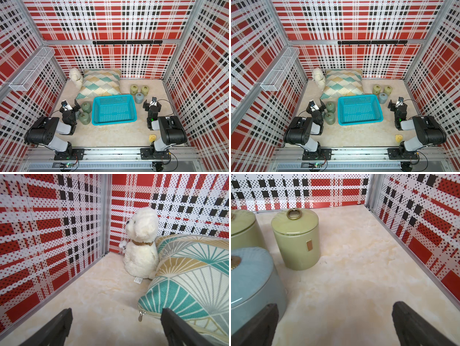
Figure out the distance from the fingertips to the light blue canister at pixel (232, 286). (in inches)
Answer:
4.1
